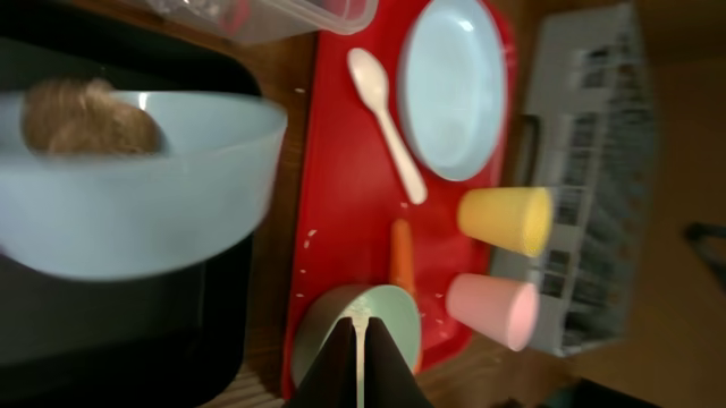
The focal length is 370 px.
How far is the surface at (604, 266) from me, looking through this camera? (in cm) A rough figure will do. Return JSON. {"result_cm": 78}
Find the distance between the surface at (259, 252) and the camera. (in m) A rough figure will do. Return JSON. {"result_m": 0.26}
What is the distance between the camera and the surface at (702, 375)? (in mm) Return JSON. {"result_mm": 761}
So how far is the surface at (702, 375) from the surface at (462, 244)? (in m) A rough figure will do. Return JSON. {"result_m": 0.73}
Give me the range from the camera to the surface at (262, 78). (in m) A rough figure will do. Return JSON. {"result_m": 0.25}
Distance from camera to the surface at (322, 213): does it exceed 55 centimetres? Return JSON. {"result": false}
